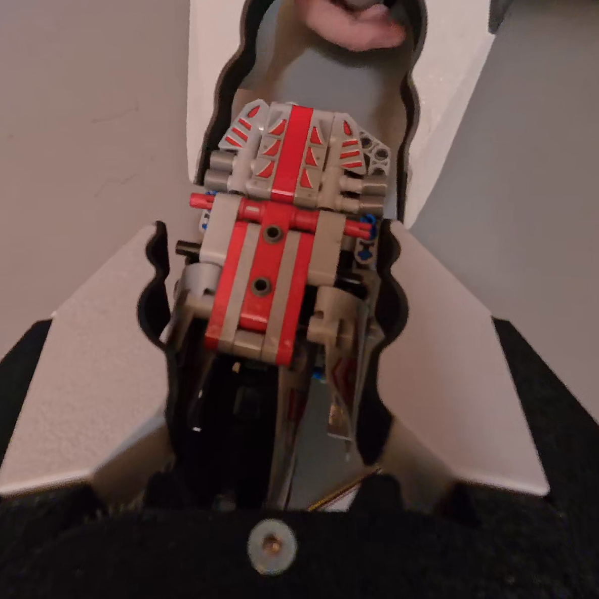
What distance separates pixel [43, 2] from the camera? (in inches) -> Along the camera's viewing axis, pixel [43, 2] is 9.1 inches out.
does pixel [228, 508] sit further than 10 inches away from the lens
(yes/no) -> no
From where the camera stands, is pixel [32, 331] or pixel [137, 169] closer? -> Between pixel [32, 331] and pixel [137, 169], the one closer to the camera is pixel [32, 331].
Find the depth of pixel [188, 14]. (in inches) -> The estimated depth of pixel [188, 14] from the camera is 9.0 inches.
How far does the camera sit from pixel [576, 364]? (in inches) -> The camera's distance to pixel [576, 364] comes out to 7.9 inches.
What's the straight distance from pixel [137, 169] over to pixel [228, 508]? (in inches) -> Going straight from pixel [137, 169] to pixel [228, 508] covers 7.0 inches.
